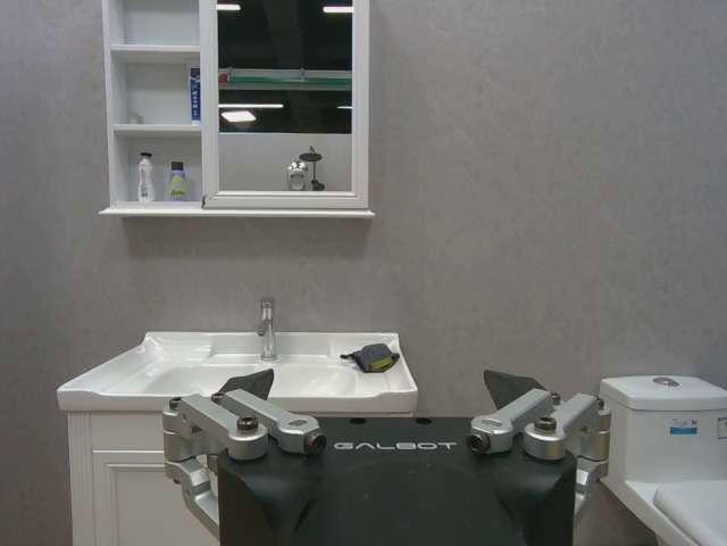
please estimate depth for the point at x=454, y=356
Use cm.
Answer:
144.0 cm
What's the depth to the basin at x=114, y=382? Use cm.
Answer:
111.9 cm
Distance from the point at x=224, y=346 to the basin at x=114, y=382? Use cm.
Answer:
33.9 cm
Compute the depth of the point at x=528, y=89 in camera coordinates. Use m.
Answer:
1.372 m
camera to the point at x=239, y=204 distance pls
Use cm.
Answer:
127.5 cm
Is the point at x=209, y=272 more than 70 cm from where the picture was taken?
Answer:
yep
